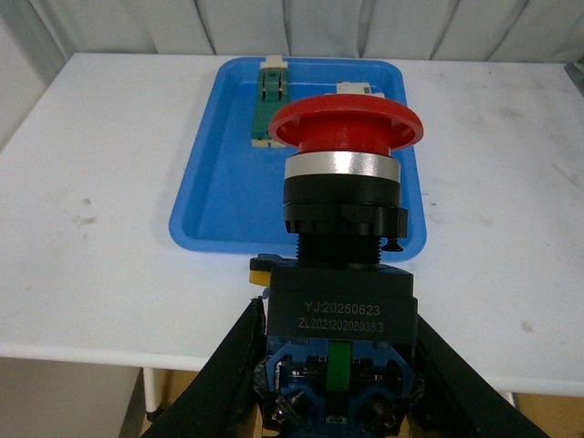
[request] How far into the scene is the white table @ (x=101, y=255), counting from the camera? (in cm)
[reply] 39.6
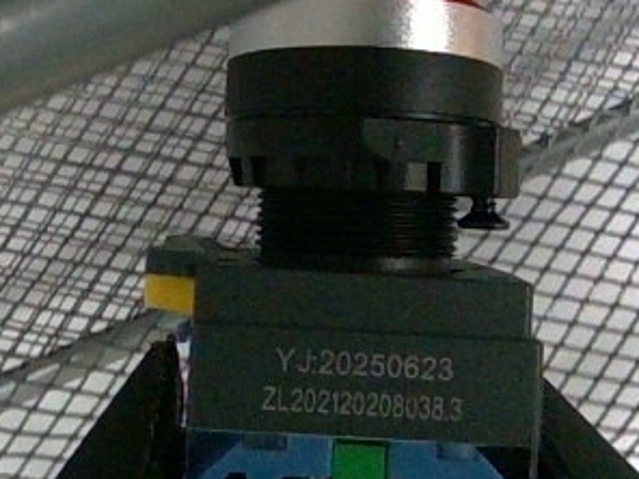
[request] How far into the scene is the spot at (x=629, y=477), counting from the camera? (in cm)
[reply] 8.1
